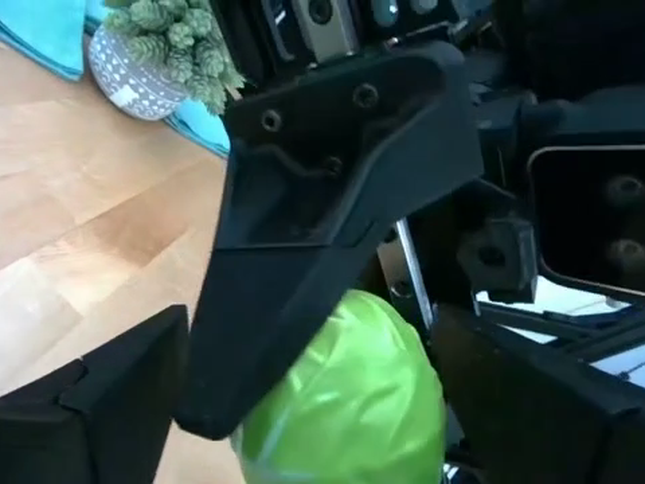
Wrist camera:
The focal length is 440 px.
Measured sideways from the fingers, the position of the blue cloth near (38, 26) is 0.19 m to the left.
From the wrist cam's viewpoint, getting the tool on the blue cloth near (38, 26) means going up.
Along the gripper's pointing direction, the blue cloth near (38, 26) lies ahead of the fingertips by 0.29 m.
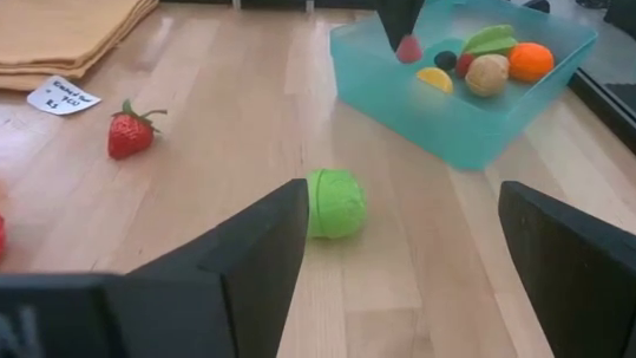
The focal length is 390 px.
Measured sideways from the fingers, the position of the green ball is 0.03 m to the left.
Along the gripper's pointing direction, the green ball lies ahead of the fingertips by 0.13 m.
